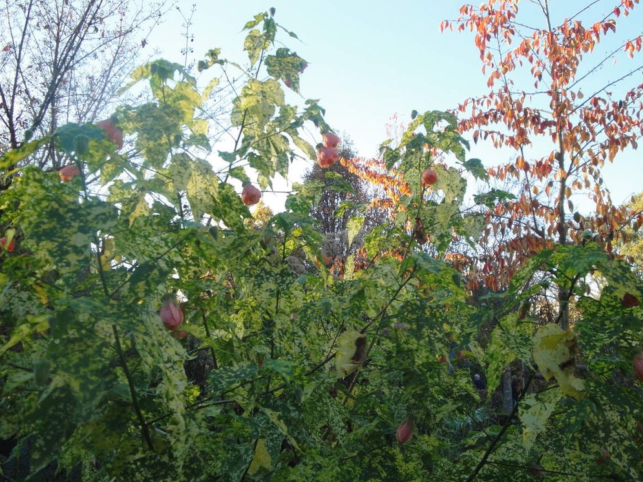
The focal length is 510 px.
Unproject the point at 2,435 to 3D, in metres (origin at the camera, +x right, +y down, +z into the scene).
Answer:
(-0.56, 0.34, 0.90)

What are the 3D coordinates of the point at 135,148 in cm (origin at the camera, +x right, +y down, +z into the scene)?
(-41, -20, 113)

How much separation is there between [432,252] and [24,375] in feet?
21.0

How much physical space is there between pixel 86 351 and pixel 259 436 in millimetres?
472

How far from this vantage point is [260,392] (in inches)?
47.7

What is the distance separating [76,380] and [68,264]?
0.17m

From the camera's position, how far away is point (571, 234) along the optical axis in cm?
379

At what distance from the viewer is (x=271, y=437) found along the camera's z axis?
3.57 feet

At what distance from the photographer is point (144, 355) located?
760mm

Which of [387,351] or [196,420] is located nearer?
[196,420]

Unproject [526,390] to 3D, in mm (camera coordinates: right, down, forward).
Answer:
(460, 336, 1145)

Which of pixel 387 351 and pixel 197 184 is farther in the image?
pixel 387 351

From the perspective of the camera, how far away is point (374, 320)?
124 centimetres

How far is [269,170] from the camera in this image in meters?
1.35

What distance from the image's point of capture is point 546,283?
1.05 meters

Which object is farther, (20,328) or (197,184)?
(197,184)

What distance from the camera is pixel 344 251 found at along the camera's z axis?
1204 centimetres

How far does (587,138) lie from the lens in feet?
13.0

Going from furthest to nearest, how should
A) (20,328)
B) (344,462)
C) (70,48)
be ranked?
(70,48) > (344,462) > (20,328)

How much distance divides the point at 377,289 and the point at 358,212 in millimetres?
362

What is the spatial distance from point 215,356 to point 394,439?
0.54 meters

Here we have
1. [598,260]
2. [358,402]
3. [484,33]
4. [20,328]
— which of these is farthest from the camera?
[484,33]

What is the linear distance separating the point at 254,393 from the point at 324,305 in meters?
0.29
